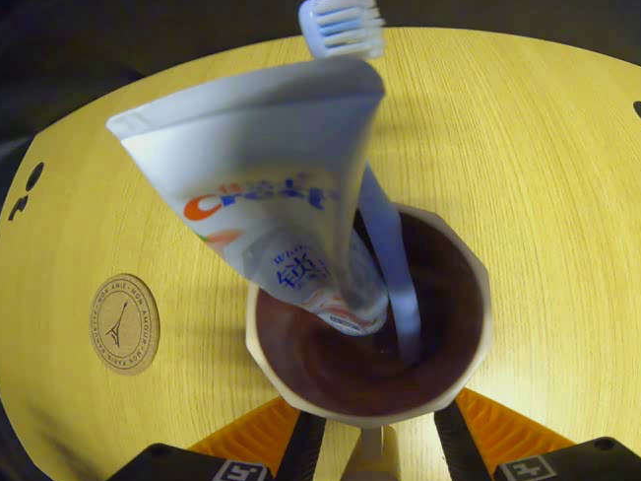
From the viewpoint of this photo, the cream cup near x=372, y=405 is 0.087 m away.
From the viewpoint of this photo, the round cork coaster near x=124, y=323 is 0.216 m away.
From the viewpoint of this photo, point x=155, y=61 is 0.298 m away.
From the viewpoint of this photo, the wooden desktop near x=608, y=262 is 0.152 m away.
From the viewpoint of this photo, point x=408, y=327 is 0.104 m away.
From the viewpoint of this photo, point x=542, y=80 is 0.218 m away.
